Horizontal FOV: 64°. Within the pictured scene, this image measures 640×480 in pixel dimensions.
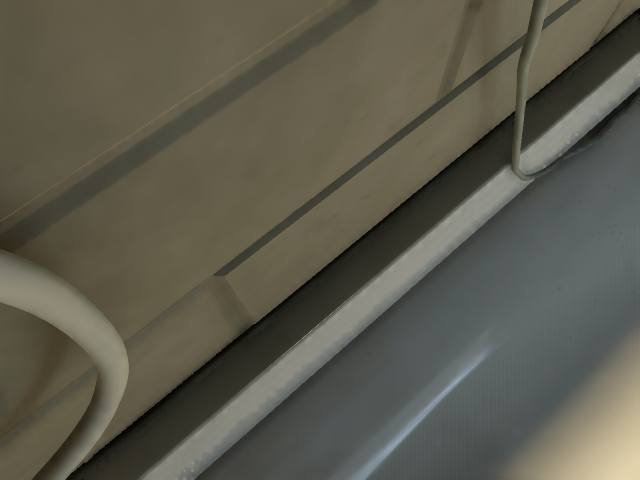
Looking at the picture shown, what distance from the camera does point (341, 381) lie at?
1.079 feet

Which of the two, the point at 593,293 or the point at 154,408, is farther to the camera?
the point at 593,293

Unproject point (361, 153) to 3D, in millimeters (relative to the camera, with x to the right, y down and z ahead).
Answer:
(14, -29, 174)

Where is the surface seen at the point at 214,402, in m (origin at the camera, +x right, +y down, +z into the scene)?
(-0.046, 0.071, 0.225)

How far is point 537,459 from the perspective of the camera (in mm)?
309

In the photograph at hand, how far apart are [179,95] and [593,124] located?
1.235ft

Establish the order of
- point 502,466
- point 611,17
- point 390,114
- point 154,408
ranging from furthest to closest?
point 502,466 → point 611,17 → point 154,408 → point 390,114

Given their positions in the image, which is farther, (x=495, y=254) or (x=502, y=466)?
(x=495, y=254)

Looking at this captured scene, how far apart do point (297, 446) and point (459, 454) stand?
0.098 meters

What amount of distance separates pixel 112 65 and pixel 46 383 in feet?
0.323

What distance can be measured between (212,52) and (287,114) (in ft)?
0.111

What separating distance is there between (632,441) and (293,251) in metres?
0.257

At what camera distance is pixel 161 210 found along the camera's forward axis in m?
0.118

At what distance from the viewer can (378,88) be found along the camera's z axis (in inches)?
5.83

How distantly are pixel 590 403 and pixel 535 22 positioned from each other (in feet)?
0.859

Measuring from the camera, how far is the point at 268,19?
0.097m

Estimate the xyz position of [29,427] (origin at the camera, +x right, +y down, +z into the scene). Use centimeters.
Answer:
(-8.6, 5.6, 15.3)

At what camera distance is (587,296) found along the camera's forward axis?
34.7cm

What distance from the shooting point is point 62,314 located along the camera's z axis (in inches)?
3.13

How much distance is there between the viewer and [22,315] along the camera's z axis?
11.1 cm

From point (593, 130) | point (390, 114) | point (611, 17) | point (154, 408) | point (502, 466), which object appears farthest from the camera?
point (593, 130)

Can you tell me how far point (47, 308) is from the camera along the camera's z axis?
0.248 ft

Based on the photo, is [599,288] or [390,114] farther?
[599,288]
